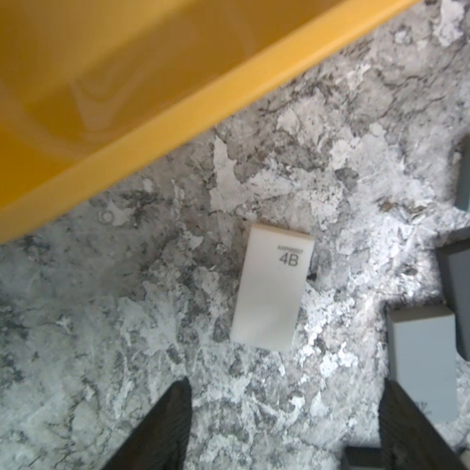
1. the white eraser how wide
The white eraser: about 2.4cm.
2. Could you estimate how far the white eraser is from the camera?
It's roughly 12.3cm from the lens.
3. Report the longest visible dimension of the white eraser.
Looks like 4.5cm.
